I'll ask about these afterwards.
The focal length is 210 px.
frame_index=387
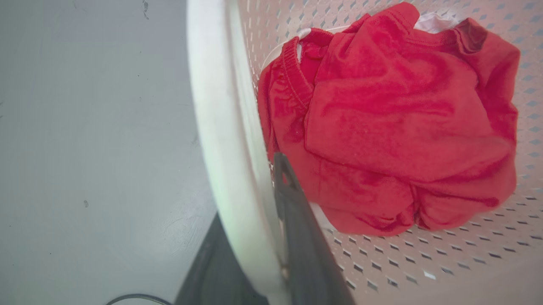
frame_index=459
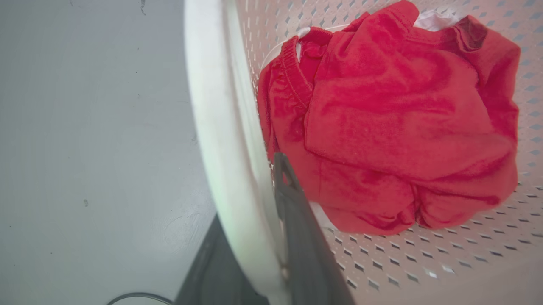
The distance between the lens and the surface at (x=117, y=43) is 41.4 centimetres.
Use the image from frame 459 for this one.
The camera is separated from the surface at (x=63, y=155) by 39.9 centimetres.
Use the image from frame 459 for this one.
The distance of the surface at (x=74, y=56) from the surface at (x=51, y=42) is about 6.4 centimetres.
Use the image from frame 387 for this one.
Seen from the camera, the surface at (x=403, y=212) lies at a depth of 18.5 centimetres.
